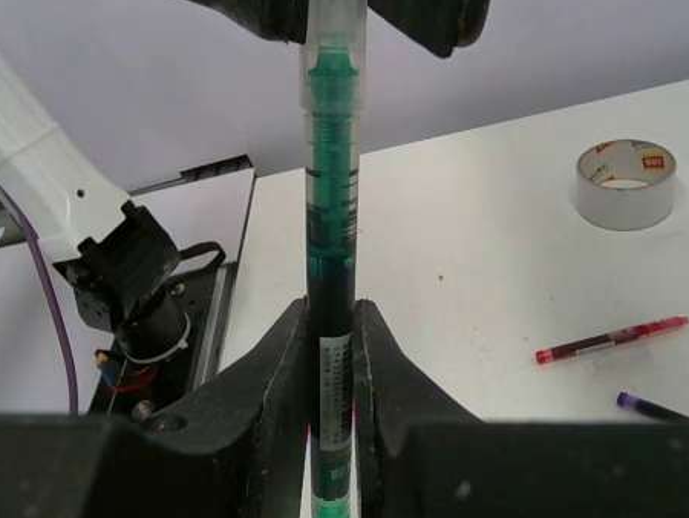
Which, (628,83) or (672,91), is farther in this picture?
(628,83)

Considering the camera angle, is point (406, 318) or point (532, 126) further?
point (532, 126)

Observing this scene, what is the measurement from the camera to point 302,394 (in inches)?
4.53

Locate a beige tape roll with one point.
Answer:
(625, 184)

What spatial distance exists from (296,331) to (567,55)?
0.71 meters

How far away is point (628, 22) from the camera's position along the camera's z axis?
68.9 centimetres

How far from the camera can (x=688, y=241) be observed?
1.655 ft

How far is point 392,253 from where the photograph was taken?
596 millimetres

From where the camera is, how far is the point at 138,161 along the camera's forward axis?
2.664 feet

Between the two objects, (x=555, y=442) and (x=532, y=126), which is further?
(x=532, y=126)

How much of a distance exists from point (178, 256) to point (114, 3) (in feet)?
1.14

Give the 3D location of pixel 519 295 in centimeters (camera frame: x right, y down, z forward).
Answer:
(15.0, 3.1, 51.1)

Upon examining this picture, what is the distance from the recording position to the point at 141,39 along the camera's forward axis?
2.311ft

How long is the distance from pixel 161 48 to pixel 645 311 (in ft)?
1.95

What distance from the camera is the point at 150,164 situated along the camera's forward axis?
81.6 centimetres

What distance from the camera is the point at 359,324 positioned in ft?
0.41

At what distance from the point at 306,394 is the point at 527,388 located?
1.172 feet

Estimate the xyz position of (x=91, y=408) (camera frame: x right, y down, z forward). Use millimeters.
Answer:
(-227, 134, 543)
